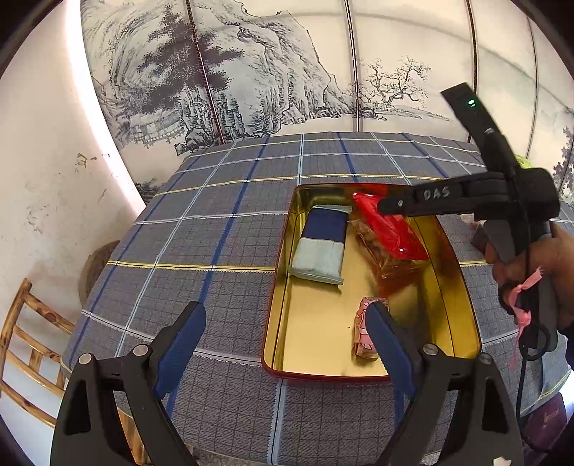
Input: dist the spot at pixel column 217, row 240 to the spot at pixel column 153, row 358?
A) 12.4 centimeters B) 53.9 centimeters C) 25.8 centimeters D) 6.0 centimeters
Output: C) 25.8 centimeters
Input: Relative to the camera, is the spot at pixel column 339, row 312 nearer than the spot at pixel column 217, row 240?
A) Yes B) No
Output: A) Yes
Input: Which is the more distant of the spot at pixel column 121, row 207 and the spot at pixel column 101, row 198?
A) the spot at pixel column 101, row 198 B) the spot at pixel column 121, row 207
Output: B) the spot at pixel column 121, row 207
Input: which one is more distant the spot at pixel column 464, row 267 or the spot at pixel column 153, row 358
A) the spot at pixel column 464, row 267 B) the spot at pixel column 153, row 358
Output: A) the spot at pixel column 464, row 267
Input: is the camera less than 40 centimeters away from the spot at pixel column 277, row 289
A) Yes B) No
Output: A) Yes
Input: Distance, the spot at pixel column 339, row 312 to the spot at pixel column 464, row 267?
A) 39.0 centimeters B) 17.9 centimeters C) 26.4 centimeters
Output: B) 17.9 centimeters
